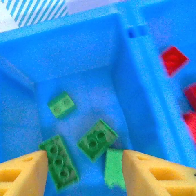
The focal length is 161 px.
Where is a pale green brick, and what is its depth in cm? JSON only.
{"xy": [114, 169], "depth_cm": 19.3}
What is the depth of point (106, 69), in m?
0.249
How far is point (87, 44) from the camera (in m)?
0.185
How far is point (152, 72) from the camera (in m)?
0.138
